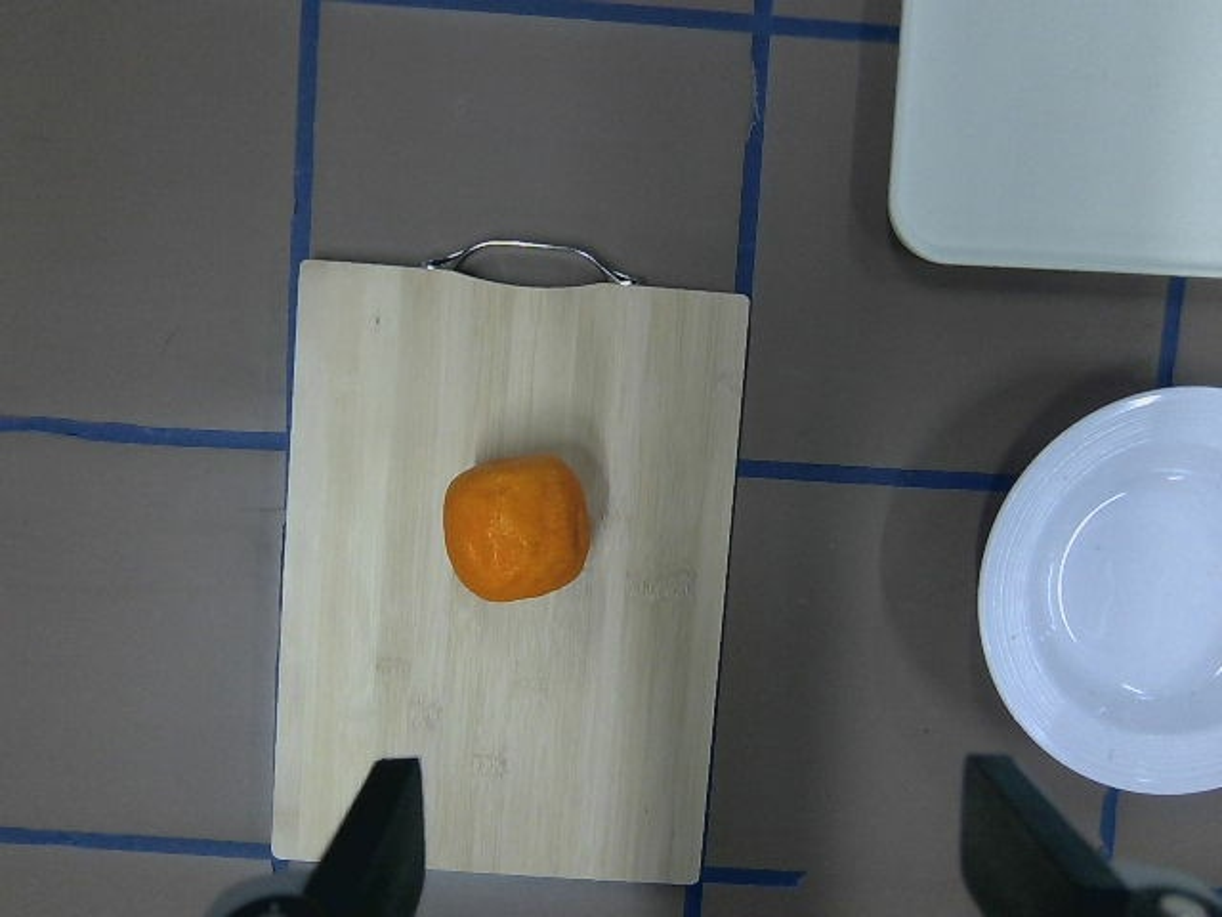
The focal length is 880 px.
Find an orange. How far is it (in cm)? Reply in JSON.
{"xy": [518, 530], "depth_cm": 41.6}
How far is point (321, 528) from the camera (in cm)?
48.5
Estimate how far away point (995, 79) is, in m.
0.475
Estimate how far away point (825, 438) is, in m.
0.495
